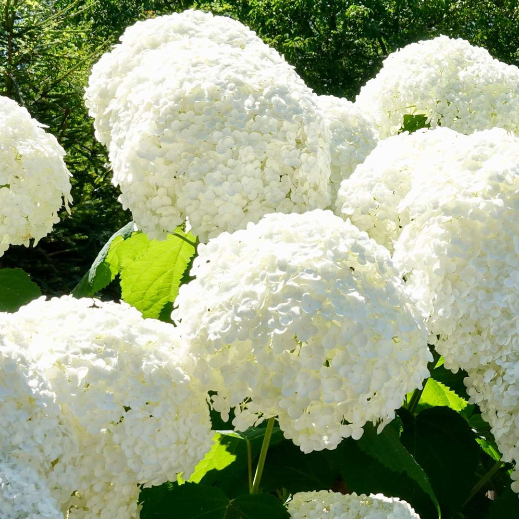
Prompt: Estimate the distance between the camera and the green leaf at pixel (151, 268).
Response: 1.337 m.

Prompt: the depth at the green stem at pixel (263, 455)?
Response: 1.033 m.

Prompt: Compute the depth of the spot at pixel (190, 106) in camera coordinates.
Response: 1.130 m.

